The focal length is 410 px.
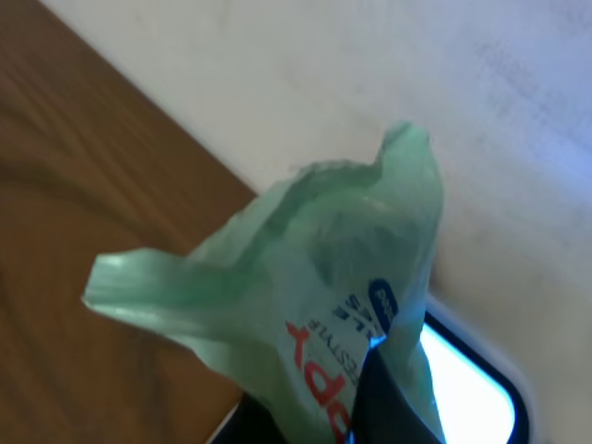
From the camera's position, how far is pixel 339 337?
67 mm

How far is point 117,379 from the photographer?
176mm

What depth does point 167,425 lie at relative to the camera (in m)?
0.173

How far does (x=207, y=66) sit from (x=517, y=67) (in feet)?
0.482

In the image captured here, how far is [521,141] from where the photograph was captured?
14.1 centimetres

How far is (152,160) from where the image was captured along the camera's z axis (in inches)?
9.47

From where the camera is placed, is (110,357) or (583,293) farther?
(110,357)

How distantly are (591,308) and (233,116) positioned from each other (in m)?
0.190

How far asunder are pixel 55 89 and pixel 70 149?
4.7cm

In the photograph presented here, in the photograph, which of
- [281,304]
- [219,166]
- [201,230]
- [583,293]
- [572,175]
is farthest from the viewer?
[219,166]

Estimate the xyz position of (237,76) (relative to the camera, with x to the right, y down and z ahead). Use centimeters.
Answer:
(-2.9, -7.2, 20.2)

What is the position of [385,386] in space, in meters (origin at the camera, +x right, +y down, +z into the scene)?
(0.015, 0.027, 0.066)

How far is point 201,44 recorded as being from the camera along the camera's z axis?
204mm

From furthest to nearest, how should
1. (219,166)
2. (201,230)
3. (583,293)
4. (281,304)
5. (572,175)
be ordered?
(219,166) → (201,230) → (583,293) → (572,175) → (281,304)

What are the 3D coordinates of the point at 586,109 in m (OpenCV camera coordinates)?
(0.093, -0.036, 0.124)

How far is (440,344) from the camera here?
5.21 inches

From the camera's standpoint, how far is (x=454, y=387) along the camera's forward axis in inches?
4.93

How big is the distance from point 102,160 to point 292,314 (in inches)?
7.96

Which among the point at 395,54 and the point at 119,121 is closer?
the point at 395,54

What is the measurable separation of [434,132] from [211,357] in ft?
0.420

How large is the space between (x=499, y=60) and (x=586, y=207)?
62 millimetres

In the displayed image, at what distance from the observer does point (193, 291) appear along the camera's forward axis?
66mm

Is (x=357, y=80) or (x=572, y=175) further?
(x=357, y=80)
